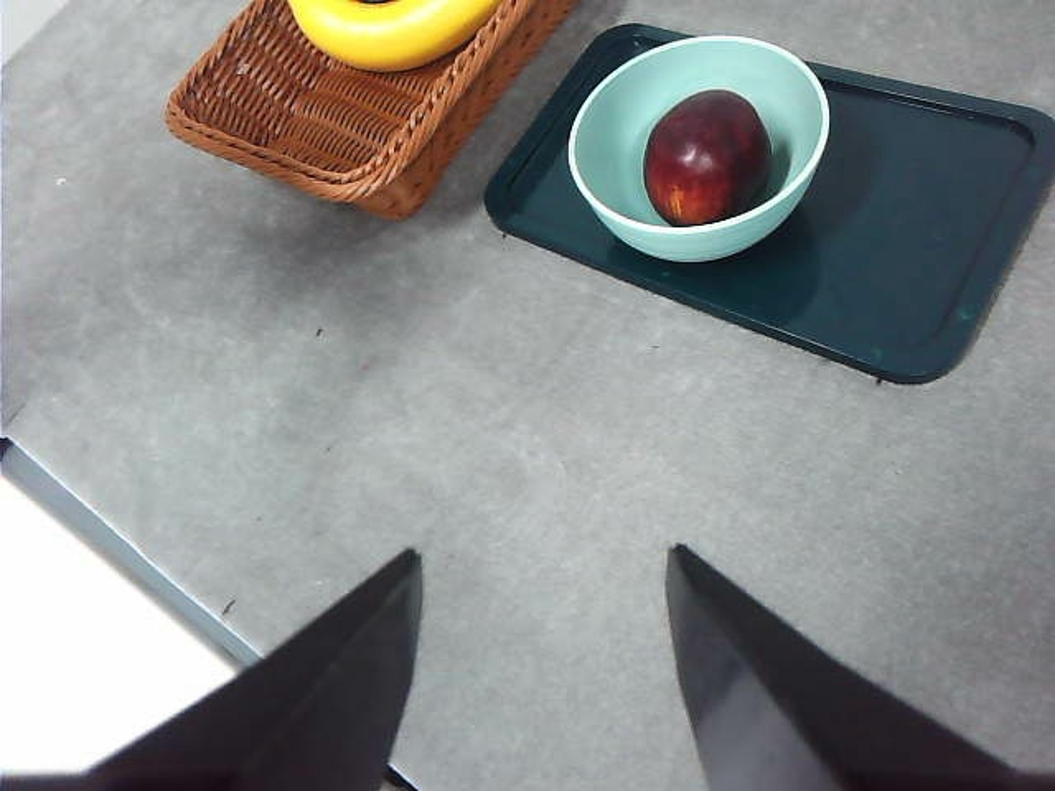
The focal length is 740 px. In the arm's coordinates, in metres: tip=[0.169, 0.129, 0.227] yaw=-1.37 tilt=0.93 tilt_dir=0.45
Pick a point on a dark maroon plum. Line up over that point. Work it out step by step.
Dark maroon plum: pixel (704, 155)
Where the gripper would land: (701, 720)
Gap right in the picture ≈ 0.033 m
Gap up in the picture ≈ 0.234 m
Picture right, in the arm's axes = (cos(yaw), sin(yaw)) = (cos(-1.37), sin(-1.37)) = (0.199, -0.980)
Picture up, in the arm's axes = (-sin(yaw), cos(yaw)) = (0.980, 0.199)
Move = gap right * picture right + gap up * picture up = 0.033 * (0.199, -0.980) + 0.234 * (0.980, 0.199) = (0.236, 0.014) m
New position = tip + move = (0.169, 0.129) + (0.236, 0.014) = (0.405, 0.143) m
Distance to move = sqrt(0.236^2 + 0.014^2) = 0.236 m
Lined up already (within 0.02 m)? 0.236 >= 0.02, so no
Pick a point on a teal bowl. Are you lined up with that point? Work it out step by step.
Teal bowl: pixel (614, 185)
Where the gripper would land: (701, 720)
Gap right in the picture ≈ -0.015 m
Gap up in the picture ≈ 0.253 m
Picture right, in the arm's axes = (cos(yaw), sin(yaw)) = (cos(-1.37), sin(-1.37)) = (0.199, -0.980)
Picture up, in the arm's axes = (-sin(yaw), cos(yaw)) = (0.980, 0.199)
Move = gap right * picture right + gap up * picture up = -0.015 * (0.199, -0.980) + 0.253 * (0.980, 0.199) = (0.245, 0.065) m
New position = tip + move = (0.169, 0.129) + (0.245, 0.065) = (0.414, 0.194) m
Distance to move = sqrt(0.245^2 + 0.065^2) = 0.253 m
Lined up (within 0.02 m)? 0.253 >= 0.02, so no
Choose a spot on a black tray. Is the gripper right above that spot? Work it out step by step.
Black tray: pixel (923, 248)
Where the gripper would land: (701, 720)
Gap right in the picture ≈ 0.126 m
Gap up in the picture ≈ 0.204 m
Picture right, in the arm's axes = (cos(yaw), sin(yaw)) = (cos(-1.37), sin(-1.37)) = (0.199, -0.980)
Picture up, in the arm's axes = (-sin(yaw), cos(yaw)) = (0.980, 0.199)
Move = gap right * picture right + gap up * picture up = 0.126 * (0.199, -0.980) + 0.204 * (0.980, 0.199) = (0.225, -0.083) m
New position = tip + move = (0.169, 0.129) + (0.225, -0.083) = (0.394, 0.046) m
Distance to move = sqrt(0.225^2 + (-0.083)^2) = 0.240 m
Lined up (within 0.02 m)? 0.240 >= 0.02, so no
